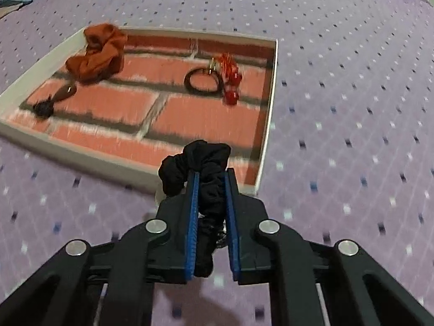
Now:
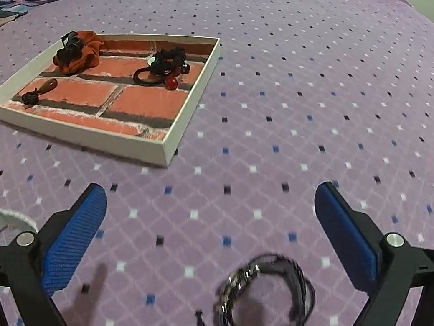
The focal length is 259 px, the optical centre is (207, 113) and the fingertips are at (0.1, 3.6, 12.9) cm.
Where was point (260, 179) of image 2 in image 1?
[356, 221]
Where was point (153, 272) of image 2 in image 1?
out of view
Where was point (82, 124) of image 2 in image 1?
[120, 153]
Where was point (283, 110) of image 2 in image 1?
[359, 131]
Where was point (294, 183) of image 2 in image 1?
[389, 222]
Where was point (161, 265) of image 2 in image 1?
out of view
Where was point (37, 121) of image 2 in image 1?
[55, 146]
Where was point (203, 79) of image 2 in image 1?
[273, 92]
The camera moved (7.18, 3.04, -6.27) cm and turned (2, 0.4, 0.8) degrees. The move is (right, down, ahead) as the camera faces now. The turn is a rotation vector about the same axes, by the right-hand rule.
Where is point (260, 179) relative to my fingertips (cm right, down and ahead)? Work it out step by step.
Same point in image 1: (356, 221)
Lens distortion: too large to triangulate
Estimated depth ≈ 23.2 cm
Right of the camera ≈ 4.9 cm
Down from the camera ≈ 6.1 cm
Offset = (right, down, depth) - fingertips = (4.9, 6.1, 23.2) - (0.1, 3.6, 12.9) = (4.8, 2.5, 10.3) cm
Is that point where the fingertips would close? no
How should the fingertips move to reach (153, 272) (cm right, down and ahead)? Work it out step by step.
Same point in image 1: out of view, so can't triangulate
Estimated depth ≈ 16.4 cm
Right of the camera ≈ -4.0 cm
Down from the camera ≈ 11.9 cm
Offset = (right, down, depth) - fingertips = (-4.0, 11.9, 16.4) - (0.1, 3.6, 12.9) = (-4.1, 8.3, 3.5) cm
Is that point where the fingertips would close? no
